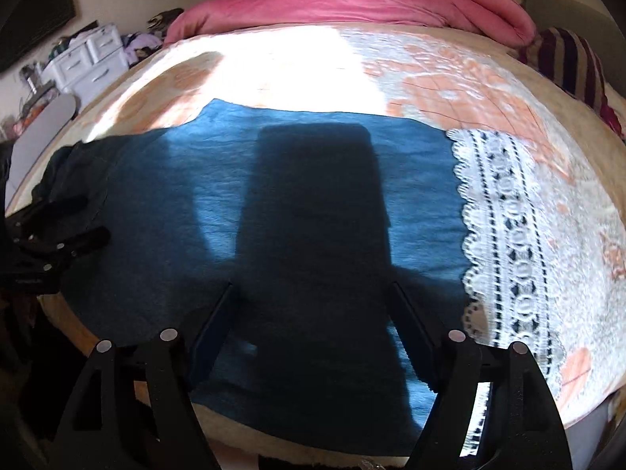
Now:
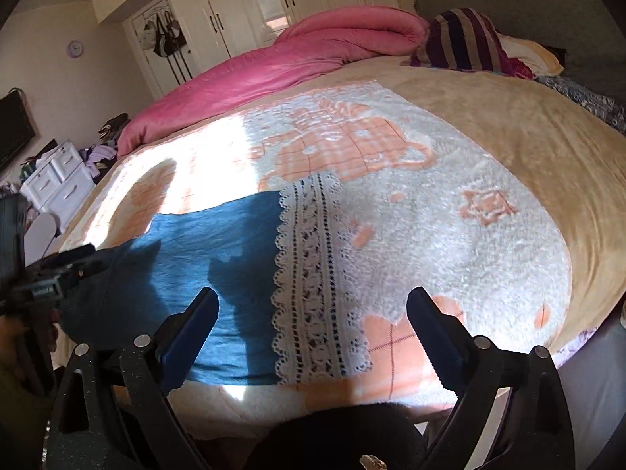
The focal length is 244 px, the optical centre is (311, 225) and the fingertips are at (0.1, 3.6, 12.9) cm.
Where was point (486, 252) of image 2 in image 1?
[613, 311]
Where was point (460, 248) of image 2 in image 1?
[601, 298]
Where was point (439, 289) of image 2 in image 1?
[588, 340]
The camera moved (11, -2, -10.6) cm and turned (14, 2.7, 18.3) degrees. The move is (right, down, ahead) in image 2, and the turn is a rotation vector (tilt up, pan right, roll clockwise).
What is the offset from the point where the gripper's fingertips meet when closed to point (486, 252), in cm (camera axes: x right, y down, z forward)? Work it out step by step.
Same point in image 1: (613, 311)
Lens distortion: too large to triangulate
Estimated depth ≈ 17.1 cm
Right of the camera ≈ 15.3 cm
Down from the camera ≈ 2.4 cm
From the fingertips = (right, down, depth) − fingertips = (15.3, 2.4, 17.1) − (0.1, 3.6, 12.9) = (15.2, -1.2, 4.2) cm
If I closed now, would that point be between the fingertips? no
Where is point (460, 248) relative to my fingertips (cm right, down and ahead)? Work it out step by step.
Same point in image 1: (601, 298)
Lens distortion: too large to triangulate
Estimated depth ≈ 18.3 cm
Right of the camera ≈ 13.0 cm
Down from the camera ≈ 2.1 cm
From the fingertips = (right, down, depth) − fingertips = (13.0, 2.1, 18.3) − (0.1, 3.6, 12.9) = (12.9, -1.5, 5.4) cm
If I closed now, would that point be between the fingertips? no
